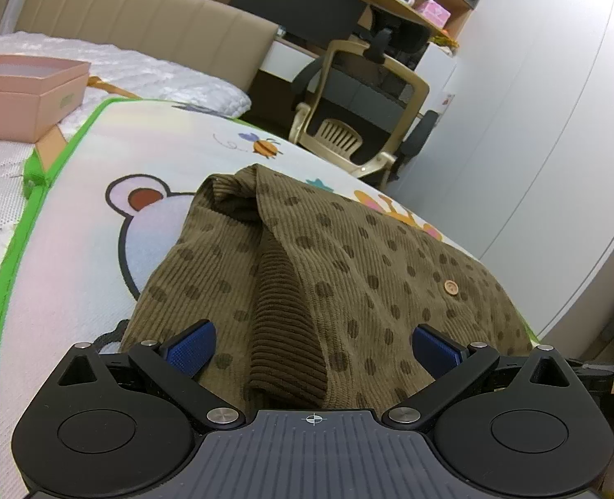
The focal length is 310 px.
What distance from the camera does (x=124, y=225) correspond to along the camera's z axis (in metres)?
0.179

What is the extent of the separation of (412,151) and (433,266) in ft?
3.027

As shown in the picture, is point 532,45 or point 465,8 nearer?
point 532,45

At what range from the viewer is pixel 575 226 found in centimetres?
60.6

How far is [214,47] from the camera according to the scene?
1.000 metres

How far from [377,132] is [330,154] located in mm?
219

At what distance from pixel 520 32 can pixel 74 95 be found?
1.585 metres

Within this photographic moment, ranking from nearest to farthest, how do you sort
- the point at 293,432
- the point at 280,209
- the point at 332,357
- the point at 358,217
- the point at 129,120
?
1. the point at 293,432
2. the point at 332,357
3. the point at 280,209
4. the point at 358,217
5. the point at 129,120

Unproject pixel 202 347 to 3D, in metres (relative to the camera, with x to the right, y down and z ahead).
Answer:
(-0.042, 0.039, 0.115)

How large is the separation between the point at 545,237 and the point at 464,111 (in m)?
0.769

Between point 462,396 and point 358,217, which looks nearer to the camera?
point 462,396

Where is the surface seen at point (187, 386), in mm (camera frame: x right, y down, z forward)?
(-31, 36, 71)

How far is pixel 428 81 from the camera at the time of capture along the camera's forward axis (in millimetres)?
1334

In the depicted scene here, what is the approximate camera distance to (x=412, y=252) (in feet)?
0.712

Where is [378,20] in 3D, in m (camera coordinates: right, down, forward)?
(0.259, -0.850, 0.891)

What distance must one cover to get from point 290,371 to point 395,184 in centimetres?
156.9

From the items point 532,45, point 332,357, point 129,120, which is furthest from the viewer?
point 532,45

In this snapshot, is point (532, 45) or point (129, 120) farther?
point (532, 45)

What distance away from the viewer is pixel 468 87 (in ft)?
3.877

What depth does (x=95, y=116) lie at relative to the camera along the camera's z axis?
0.938 feet

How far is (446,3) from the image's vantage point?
129.9cm

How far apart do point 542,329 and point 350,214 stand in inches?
30.83

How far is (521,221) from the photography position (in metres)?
0.799
